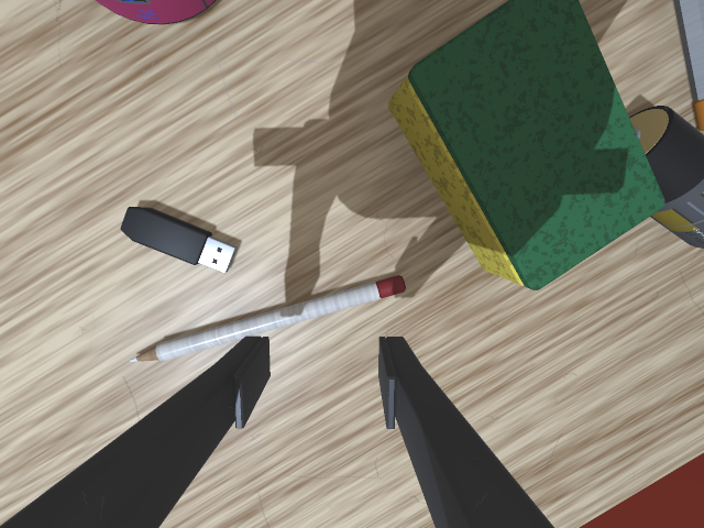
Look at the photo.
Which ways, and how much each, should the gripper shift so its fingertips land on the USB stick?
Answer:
0.062 m left, 0.040 m up and 0.025 m forward.
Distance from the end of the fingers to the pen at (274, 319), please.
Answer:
My estimate: 0.039 m.
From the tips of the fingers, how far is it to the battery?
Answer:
About 0.150 m straight-line.
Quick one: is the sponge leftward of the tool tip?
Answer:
nope
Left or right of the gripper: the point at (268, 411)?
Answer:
Left, that's it.
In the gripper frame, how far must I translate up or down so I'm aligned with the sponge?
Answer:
Move 0.074 m up.
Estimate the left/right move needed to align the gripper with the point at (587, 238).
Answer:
Probably 0.094 m right.
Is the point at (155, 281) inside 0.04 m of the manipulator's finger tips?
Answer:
nope
